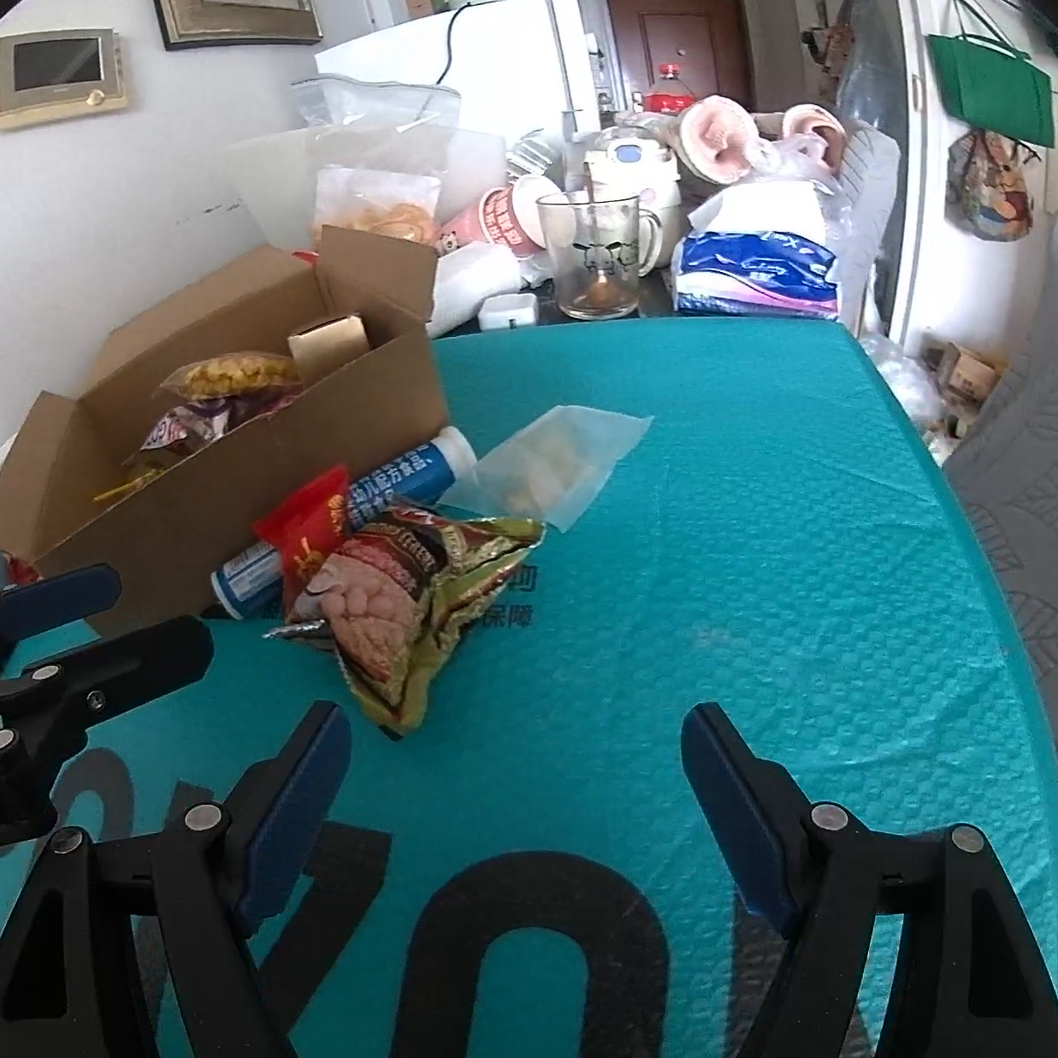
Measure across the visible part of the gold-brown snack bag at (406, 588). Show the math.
Real span ≈ 6.0 cm
Edge pixels: (339, 544), (467, 629)
Apparent span = √((467 − 339)² + (629 − 544)²) = 154 px
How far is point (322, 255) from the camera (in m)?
0.351
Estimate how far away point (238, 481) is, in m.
0.218
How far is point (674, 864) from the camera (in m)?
0.142
